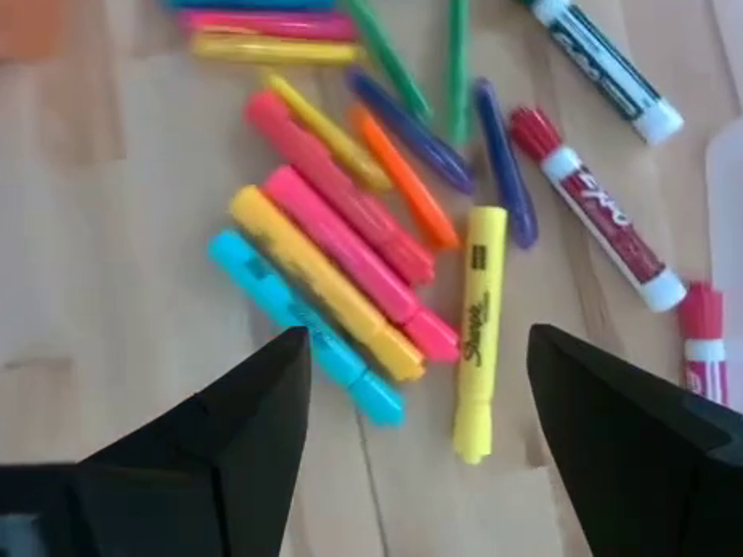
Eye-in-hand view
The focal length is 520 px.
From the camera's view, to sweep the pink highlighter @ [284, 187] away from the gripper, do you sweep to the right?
no
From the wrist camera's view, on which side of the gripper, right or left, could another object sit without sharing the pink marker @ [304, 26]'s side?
right
